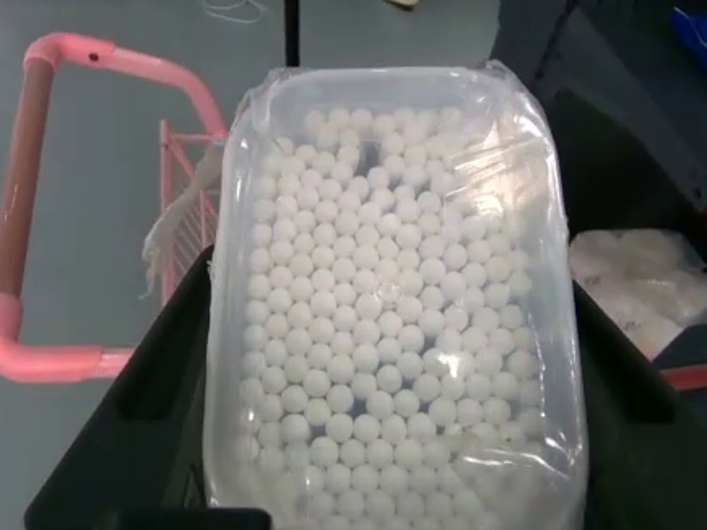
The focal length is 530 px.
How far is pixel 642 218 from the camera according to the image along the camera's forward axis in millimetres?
1028

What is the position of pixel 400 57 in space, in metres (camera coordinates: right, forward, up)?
(0.190, 2.227, 0.846)

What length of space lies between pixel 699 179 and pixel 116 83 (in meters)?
1.852

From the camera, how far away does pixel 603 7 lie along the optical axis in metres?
0.662

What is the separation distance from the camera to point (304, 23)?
89.93 inches

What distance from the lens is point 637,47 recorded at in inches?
23.67

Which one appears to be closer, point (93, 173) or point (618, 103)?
point (618, 103)

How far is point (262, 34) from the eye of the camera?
7.247 feet

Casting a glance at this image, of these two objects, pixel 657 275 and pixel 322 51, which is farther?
pixel 322 51

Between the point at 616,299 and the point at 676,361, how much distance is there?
255 mm

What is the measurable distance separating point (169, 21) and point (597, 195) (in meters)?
1.894

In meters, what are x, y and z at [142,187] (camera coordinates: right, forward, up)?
(-0.652, 1.634, 0.236)

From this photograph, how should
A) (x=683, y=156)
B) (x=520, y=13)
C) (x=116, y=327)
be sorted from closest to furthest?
(x=683, y=156) < (x=520, y=13) < (x=116, y=327)

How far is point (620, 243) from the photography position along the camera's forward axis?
793mm

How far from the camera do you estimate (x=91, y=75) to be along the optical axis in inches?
72.88

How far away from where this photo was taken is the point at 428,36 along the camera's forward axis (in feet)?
7.685

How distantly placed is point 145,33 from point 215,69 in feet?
1.112
